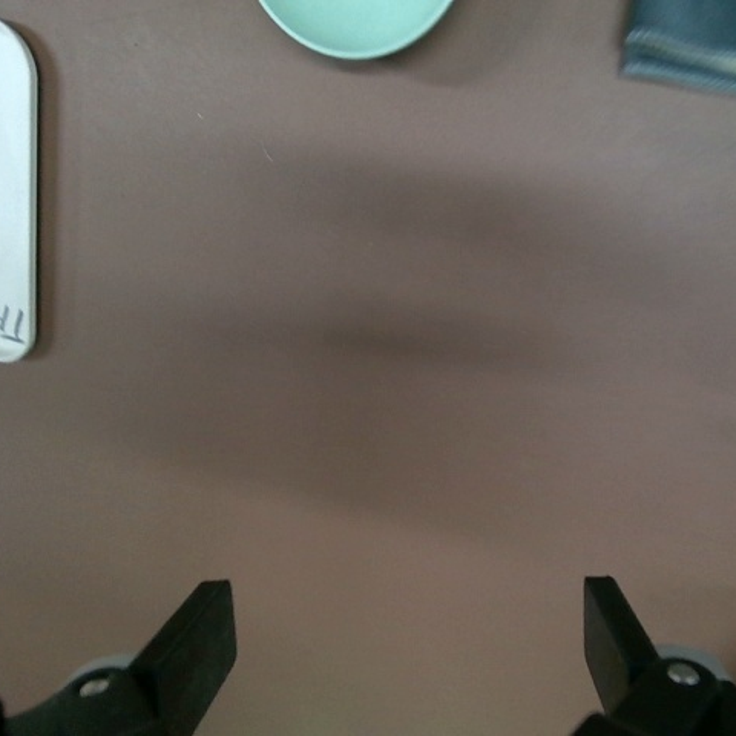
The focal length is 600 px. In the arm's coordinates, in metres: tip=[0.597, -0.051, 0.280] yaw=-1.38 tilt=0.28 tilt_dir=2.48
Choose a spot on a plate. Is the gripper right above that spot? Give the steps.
Plate: pixel (345, 29)
Spot straight below the gripper: (513, 340)
Offset right in the image ≈ -0.105 m
Offset up in the image ≈ 0.199 m
Image right, in the arm's axes = (cos(yaw), sin(yaw)) = (cos(-1.38), sin(-1.38)) = (0.190, -0.982)
Image up, in the arm's axes = (-sin(yaw), cos(yaw)) = (0.982, 0.190)
Move = offset right · image right + offset up · image up = -0.105 · (0.190, -0.982) + 0.199 · (0.982, 0.190) = (0.175, 0.141) m
New position = tip + move = (0.597, -0.051) + (0.175, 0.141) = (0.772, 0.090) m
Distance to move = √(0.175² + 0.141²) = 0.225 m
Lined up (within 0.02 m)? 0.225 ≥ 0.02, so no
